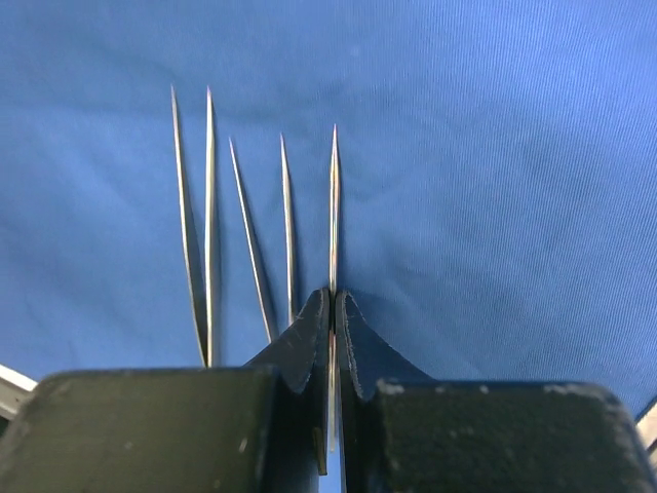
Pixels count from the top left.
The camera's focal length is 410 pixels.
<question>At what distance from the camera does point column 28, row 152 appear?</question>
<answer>Looks like 0.148 meters.</answer>
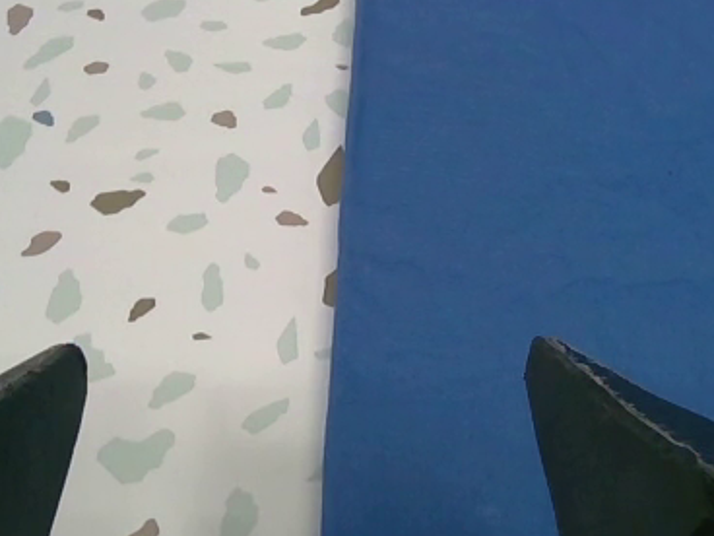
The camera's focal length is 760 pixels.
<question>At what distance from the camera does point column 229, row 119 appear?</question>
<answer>Looks like 0.288 meters.</answer>
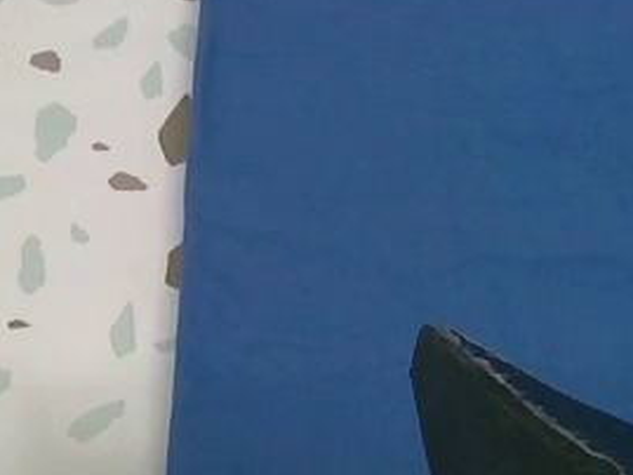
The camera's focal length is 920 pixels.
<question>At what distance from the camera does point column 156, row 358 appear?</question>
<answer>Looks like 0.228 meters.</answer>
